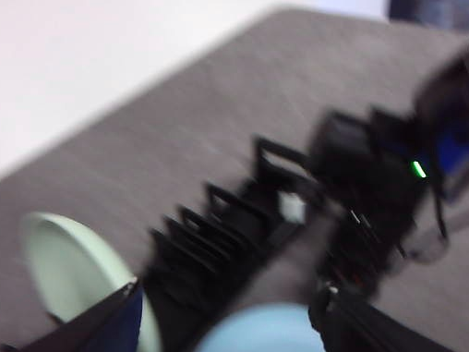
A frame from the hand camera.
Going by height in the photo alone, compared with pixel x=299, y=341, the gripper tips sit higher.
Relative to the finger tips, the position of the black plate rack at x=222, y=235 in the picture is higher.
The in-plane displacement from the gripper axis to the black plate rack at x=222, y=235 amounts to 0.01 metres to the left and 0.13 metres down.
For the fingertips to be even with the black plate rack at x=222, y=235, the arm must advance 0.33 metres.
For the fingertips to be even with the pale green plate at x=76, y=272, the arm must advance 0.28 metres.
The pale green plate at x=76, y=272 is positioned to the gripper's left.
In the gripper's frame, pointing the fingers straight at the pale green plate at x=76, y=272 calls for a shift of 0.16 metres to the left and 0.15 metres down.
